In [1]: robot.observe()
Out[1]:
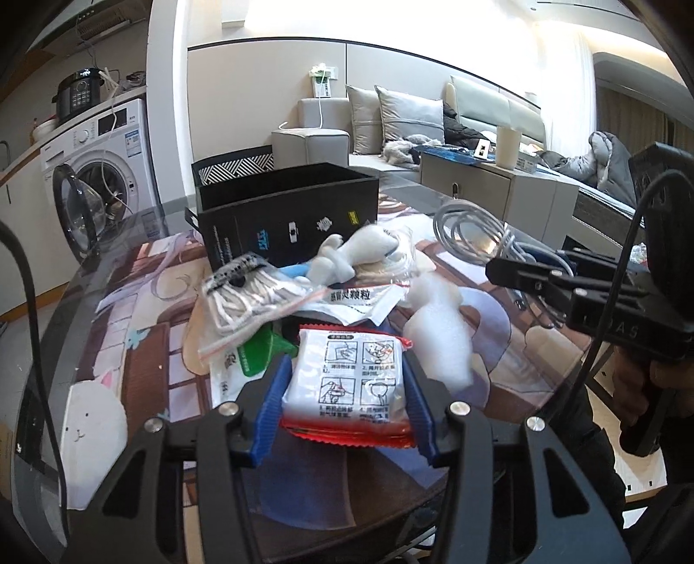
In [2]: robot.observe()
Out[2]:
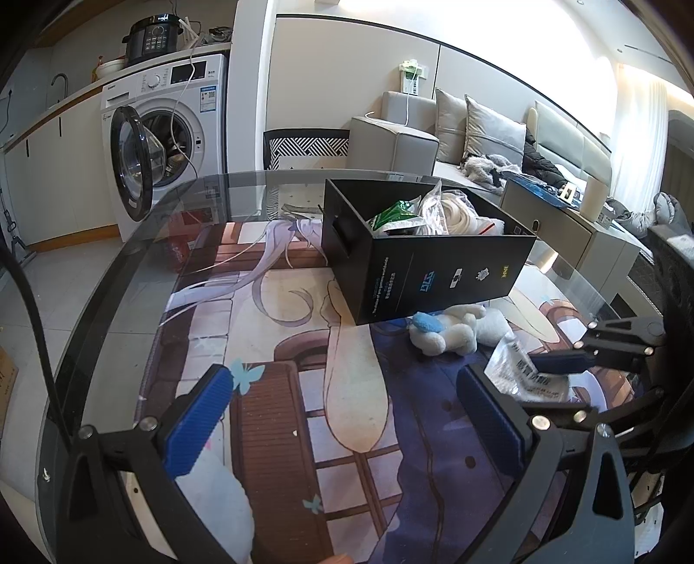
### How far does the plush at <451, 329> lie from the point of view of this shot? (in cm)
The depth of the plush at <451, 329> is 16.4 cm.

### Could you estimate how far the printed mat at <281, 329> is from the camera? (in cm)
From the viewpoint of this photo, the printed mat at <281, 329> is 18.7 cm away.

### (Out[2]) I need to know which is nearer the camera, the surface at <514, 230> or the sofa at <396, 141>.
Of the surface at <514, 230> and the sofa at <396, 141>, the shallower in depth is the surface at <514, 230>.

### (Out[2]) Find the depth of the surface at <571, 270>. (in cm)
The distance from the camera to the surface at <571, 270> comes out to 33.4 cm.

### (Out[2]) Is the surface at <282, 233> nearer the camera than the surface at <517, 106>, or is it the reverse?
Of the two, the surface at <282, 233> and the surface at <517, 106>, the one nearest the camera is the surface at <282, 233>.

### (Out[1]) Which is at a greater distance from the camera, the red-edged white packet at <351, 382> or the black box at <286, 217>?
Between the red-edged white packet at <351, 382> and the black box at <286, 217>, the one lying at greater depth is the black box.

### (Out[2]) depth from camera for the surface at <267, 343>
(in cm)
Measured from the camera, the surface at <267, 343> is 17.7 cm away.

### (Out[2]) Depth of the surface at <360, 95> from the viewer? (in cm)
The surface at <360, 95> has a depth from the camera of 130.3 cm.

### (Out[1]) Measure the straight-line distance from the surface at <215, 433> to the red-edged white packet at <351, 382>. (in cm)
Measured in 3D, the distance from the surface at <215, 433> to the red-edged white packet at <351, 382> is 5.9 cm.

